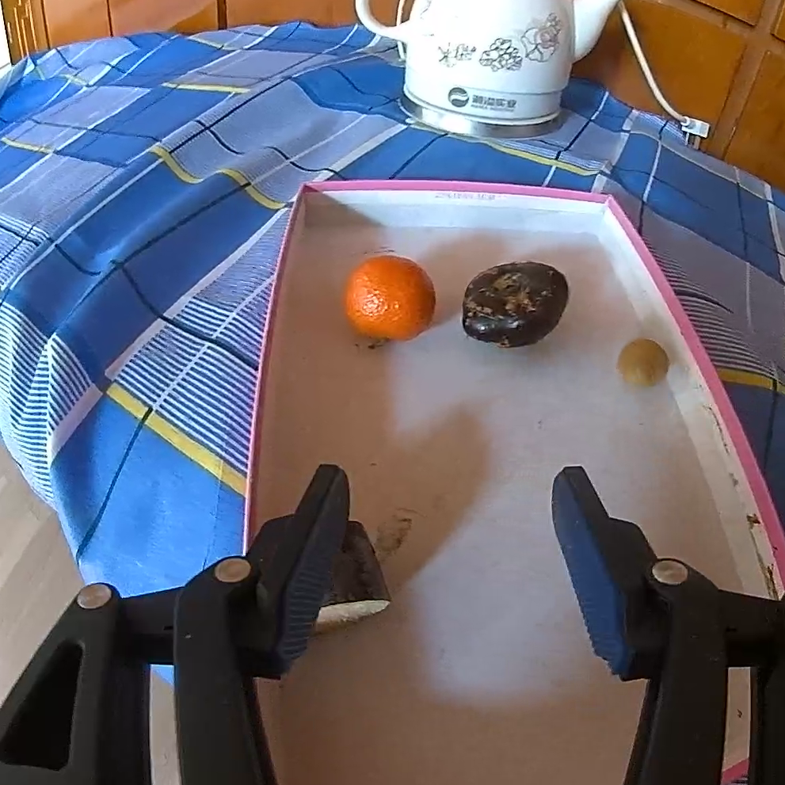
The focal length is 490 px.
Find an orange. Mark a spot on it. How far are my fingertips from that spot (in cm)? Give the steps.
Where the fingertips would meet: at (446, 474), depth ≈ 13.1 cm
Orange: at (388, 301), depth ≈ 19.7 cm
Ahead = object depth − fingertip depth = 19.7 − 13.1 = 6.6 cm
Right of the fingertips ≈ -2.4 cm
Down from the fingertips ≈ -5.4 cm
Total distance = √(ahead² + right² + down²) = √(6.6² + (-2.4)² + (-5.4)²) = 8.9 cm
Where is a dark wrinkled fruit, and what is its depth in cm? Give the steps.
Pixel: (512, 305)
Edges: (462, 304), (565, 304)
Size in pixels = 565 − 462 = 103 px
True size ≈ 4.6 cm
Distance from the camera = focal length × true size / size in pixels = 490 × 4.6 / 103 = 21.9 cm
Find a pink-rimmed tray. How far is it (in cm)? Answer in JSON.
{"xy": [472, 702], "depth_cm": 12.7}
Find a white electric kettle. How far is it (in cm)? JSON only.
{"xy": [493, 33], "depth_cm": 31.9}
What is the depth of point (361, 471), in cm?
17.9
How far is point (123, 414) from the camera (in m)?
0.181
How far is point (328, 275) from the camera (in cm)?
24.5
